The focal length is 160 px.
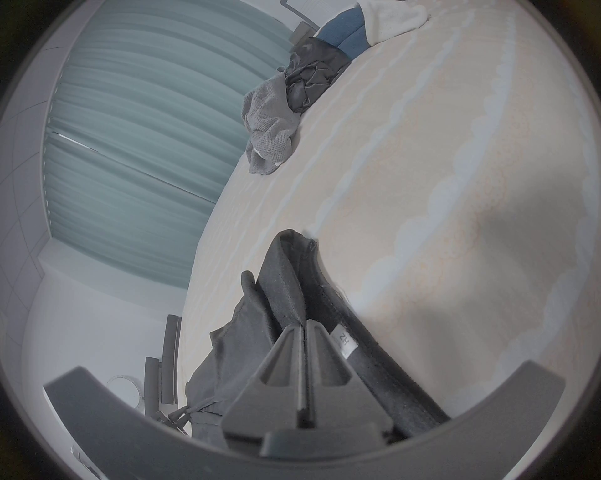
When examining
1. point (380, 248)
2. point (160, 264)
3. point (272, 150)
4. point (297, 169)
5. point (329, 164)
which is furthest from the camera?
point (160, 264)

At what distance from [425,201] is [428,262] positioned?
0.112 feet

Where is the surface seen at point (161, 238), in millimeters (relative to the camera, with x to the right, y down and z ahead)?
(-1622, -22, 1546)

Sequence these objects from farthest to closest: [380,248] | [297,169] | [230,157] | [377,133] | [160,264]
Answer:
[160,264] → [230,157] → [297,169] → [377,133] → [380,248]

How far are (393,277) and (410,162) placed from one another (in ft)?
0.244

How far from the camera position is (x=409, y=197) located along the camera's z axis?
0.273 feet

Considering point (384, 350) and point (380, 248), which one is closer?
point (384, 350)

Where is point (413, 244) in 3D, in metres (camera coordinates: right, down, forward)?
(0.060, 0.002, 0.074)

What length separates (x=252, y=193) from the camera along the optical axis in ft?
1.149

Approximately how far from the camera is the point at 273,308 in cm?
12.2

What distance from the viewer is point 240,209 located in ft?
1.257

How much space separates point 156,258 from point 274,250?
7.889 feet

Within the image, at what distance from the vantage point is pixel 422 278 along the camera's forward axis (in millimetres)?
66

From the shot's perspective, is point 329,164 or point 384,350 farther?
point 329,164

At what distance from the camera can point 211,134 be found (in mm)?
1108

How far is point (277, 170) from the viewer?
0.273 metres

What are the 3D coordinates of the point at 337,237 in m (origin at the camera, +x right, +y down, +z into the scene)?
(0.028, -0.003, 0.119)

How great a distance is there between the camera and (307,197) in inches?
6.60

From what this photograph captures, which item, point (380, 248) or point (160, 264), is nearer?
point (380, 248)

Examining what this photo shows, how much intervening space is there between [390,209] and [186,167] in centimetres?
168.9

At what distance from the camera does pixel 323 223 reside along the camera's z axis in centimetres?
13.6

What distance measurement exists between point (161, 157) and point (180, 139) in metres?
0.250

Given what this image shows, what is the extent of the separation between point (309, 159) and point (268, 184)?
112 mm
